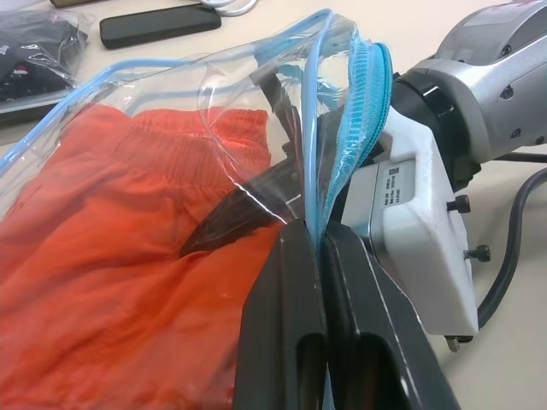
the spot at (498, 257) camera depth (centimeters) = 19.5
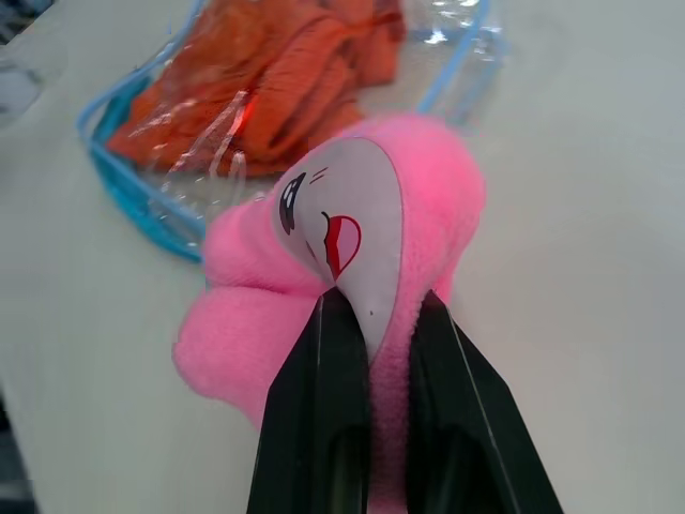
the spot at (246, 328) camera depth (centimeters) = 11.1
